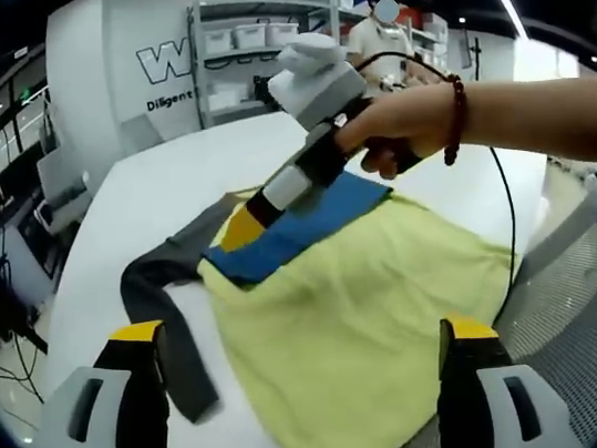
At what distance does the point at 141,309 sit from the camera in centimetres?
22.4

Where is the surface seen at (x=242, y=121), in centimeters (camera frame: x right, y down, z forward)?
(-27.3, -48.9, 103.0)

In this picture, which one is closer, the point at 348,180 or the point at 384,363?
the point at 384,363

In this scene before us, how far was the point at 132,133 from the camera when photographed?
1.446 metres

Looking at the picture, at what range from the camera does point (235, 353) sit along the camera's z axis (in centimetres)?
19.1

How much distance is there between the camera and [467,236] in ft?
0.928

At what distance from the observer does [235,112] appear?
7.050 ft

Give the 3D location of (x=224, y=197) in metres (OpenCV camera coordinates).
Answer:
(-0.136, -0.047, 0.415)

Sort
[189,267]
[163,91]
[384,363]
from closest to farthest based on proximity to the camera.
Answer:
[384,363] → [189,267] → [163,91]

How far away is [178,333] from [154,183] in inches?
18.72

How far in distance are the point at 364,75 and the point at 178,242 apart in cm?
161.1

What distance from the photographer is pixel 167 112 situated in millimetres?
2088

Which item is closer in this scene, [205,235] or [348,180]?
[205,235]

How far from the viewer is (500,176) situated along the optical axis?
1.444ft

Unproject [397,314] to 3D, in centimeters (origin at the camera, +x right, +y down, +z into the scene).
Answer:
(9.8, 9.1, 20.9)

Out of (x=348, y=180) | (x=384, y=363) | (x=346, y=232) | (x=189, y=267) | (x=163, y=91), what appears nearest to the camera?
(x=384, y=363)

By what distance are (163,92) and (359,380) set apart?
9.252 feet

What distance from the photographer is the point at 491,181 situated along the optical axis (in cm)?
42.1

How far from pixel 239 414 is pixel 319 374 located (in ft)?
0.257

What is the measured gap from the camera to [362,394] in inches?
5.93

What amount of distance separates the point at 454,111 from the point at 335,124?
9.6 centimetres

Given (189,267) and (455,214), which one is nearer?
(189,267)

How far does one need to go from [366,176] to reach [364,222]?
155mm
